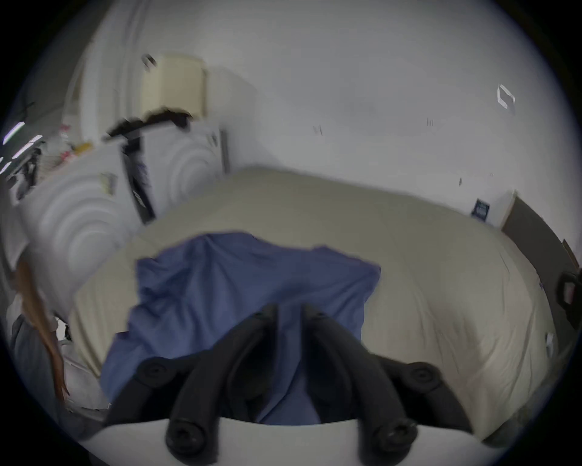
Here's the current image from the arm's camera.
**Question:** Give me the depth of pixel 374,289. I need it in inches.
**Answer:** 12.6

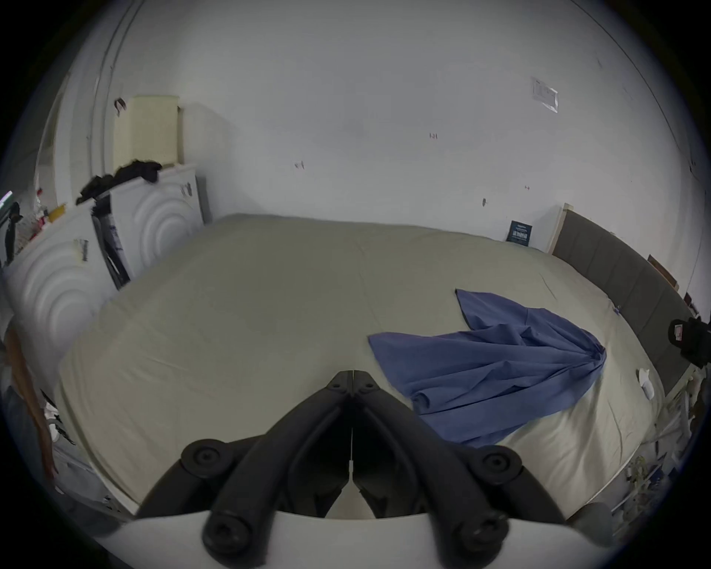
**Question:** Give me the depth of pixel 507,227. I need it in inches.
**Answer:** 39.1

